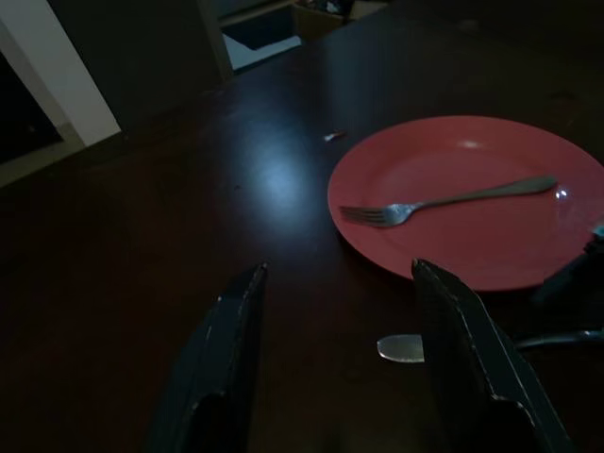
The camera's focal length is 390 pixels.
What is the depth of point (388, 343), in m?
0.232
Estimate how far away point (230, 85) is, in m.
0.586
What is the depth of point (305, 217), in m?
0.331
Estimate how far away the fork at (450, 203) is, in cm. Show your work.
Real span ≈ 15.8 cm
Edges: (349, 219), (555, 187)
Span in the image = √((555 - 349)² + (219 - 187)²) = 208 px
Depth = focal length × real span / span in the image = 390 × 15.8 / 208 = 29.6 cm
